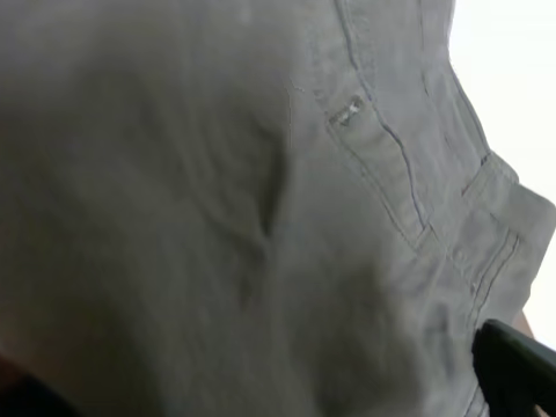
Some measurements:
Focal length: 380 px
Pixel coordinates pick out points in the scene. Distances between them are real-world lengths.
The straight-line distance between point <488, 49> and point <554, 328> is 8.6 inches.
From the viewpoint of this photo, point <468, 77> is 8.7 inches away.
The picture puts point <531, 36> at a depth of 7.6 inches.
Between point <133, 351> and point <502, 371>, the one more in the foreground is point <502, 371>.
When point <554, 328> and point <525, 166> are compared by camera distance, the farther is point <554, 328>.
